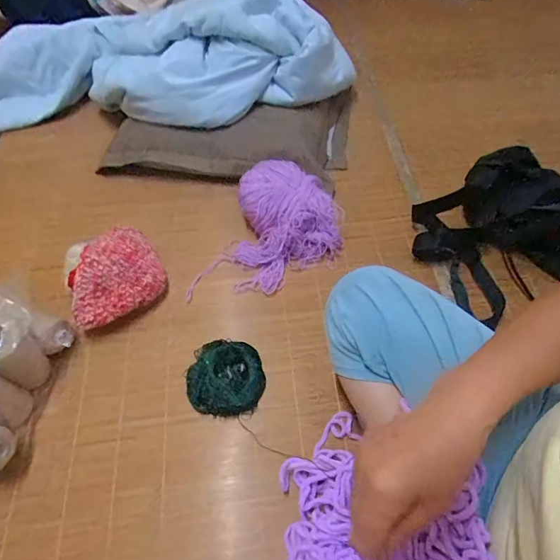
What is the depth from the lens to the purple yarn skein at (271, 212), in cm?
69.0
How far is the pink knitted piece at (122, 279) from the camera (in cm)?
64.6
